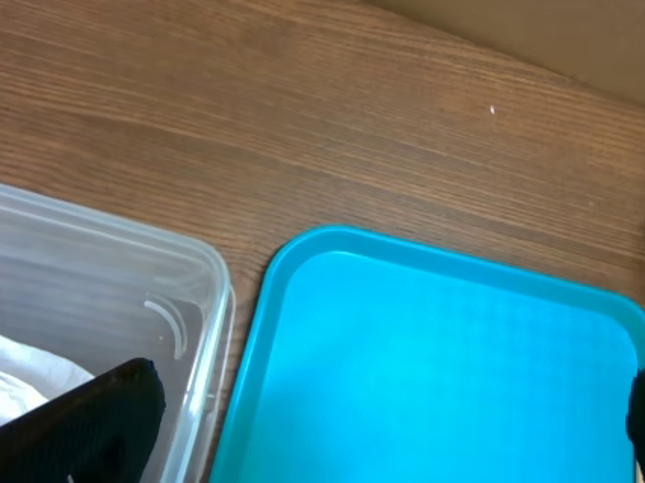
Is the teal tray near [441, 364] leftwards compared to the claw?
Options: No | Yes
No
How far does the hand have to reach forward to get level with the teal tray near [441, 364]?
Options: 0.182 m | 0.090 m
0.182 m
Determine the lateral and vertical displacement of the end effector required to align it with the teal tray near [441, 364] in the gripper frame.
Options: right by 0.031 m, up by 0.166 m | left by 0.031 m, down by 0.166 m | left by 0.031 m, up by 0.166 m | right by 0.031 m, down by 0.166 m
right by 0.031 m, down by 0.166 m
